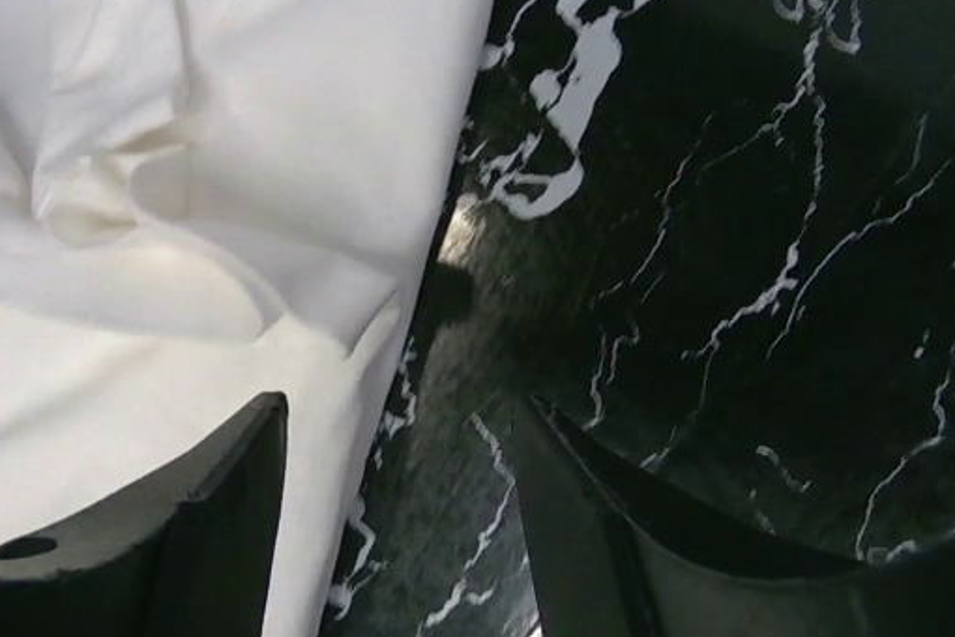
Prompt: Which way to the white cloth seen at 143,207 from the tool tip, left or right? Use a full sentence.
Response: Relative to the end effector, the white cloth seen at 143,207 falls on the left.

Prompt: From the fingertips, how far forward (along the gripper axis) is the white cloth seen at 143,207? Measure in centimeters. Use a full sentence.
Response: Projected onto the approach axis, the distance from the fingertips to the white cloth seen at 143,207 comes to 5.8 cm.

